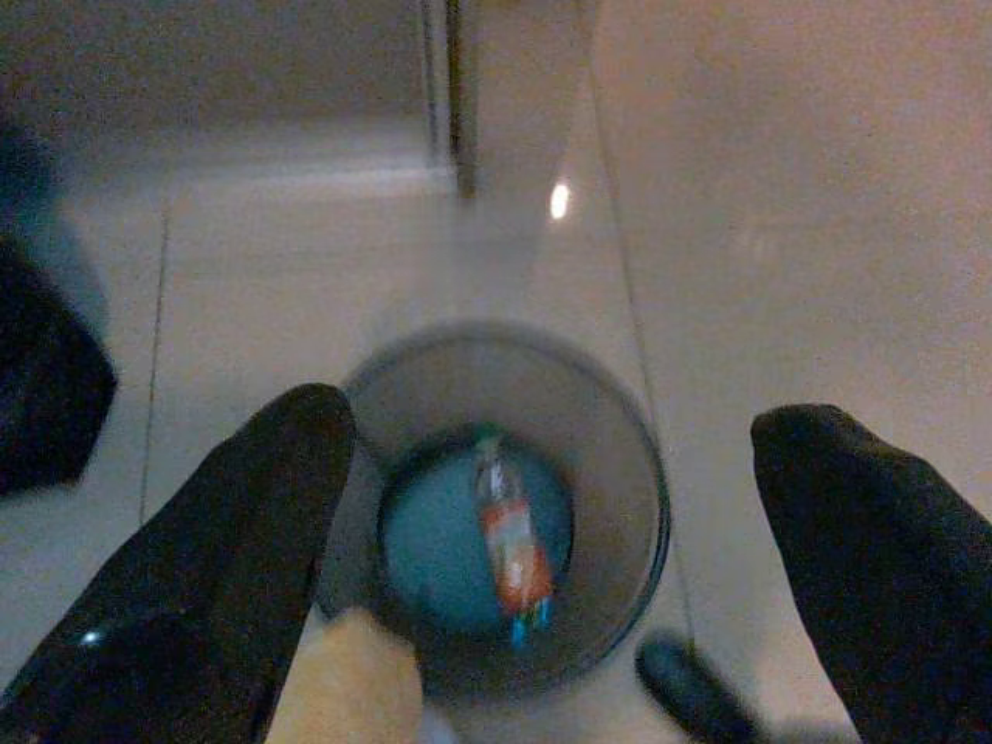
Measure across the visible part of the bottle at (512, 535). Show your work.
True size ~ 4.7 cm
Edges: (485, 542), (533, 531)
Apparent size = sqrt((533 - 485)**2 + (542 - 531)**2) = 49 px
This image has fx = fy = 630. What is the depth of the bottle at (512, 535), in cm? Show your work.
Distance from the camera = focal length * true size / apparent size = 630 * 4.7 / 49 = 60.4 cm
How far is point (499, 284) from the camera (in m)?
0.751
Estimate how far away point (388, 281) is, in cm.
75.0
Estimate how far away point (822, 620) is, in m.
0.083
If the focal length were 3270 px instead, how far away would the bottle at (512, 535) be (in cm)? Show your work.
Distance from the camera = focal length * true size / apparent size = 3270 * 4.7 / 49 = 313.7 cm
